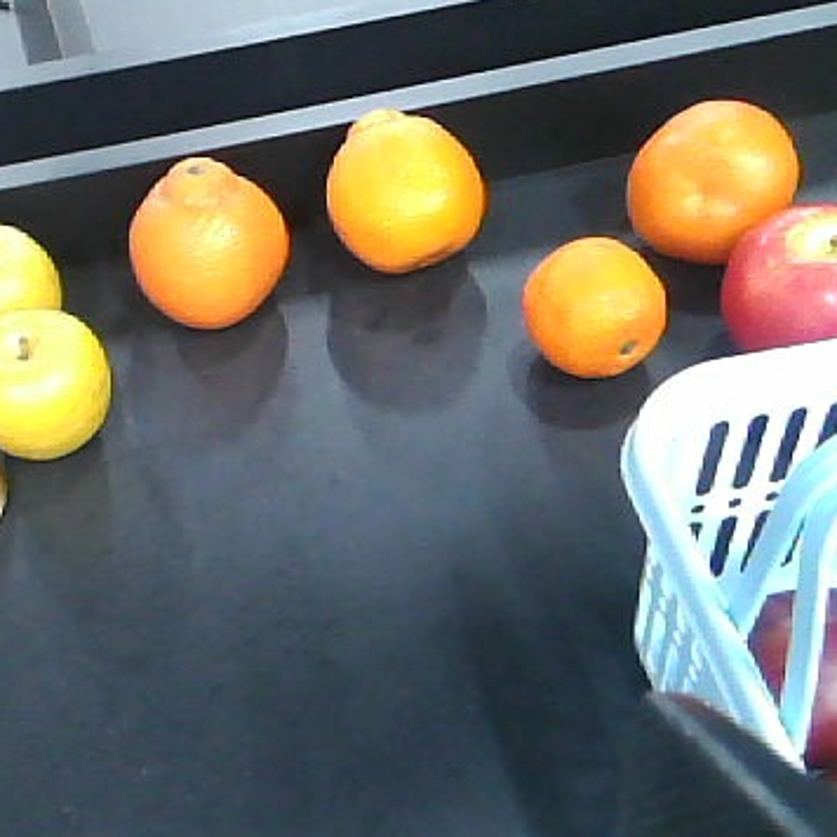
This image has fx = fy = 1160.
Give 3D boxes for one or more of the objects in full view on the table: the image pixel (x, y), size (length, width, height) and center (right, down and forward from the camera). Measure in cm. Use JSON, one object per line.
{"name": "orange fruit", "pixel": [593, 306], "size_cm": [6.4, 6.2, 7.0], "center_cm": [9.2, -4.9, 66.7]}

